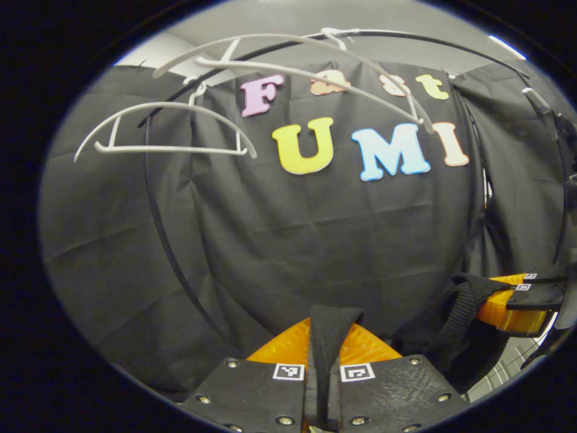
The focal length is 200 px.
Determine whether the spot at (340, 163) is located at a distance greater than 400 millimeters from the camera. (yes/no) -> yes
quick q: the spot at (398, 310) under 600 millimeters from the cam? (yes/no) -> no
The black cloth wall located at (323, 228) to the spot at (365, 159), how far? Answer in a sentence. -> The distance is about 408 millimeters.
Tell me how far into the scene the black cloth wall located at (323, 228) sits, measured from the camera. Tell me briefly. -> Estimated at 830 millimeters.
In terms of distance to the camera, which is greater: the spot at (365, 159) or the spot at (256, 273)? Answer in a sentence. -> That's the spot at (256, 273).
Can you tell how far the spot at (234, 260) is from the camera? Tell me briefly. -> Estimated at 966 millimeters.
